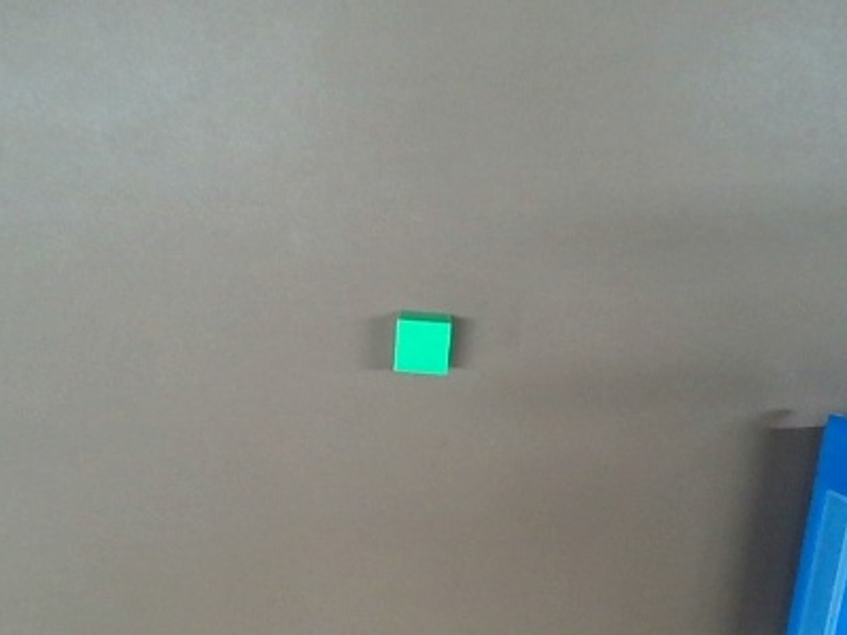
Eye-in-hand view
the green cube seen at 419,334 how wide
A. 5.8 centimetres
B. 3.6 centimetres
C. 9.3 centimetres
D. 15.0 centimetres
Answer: B
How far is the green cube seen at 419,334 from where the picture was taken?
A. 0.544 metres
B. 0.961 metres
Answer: A
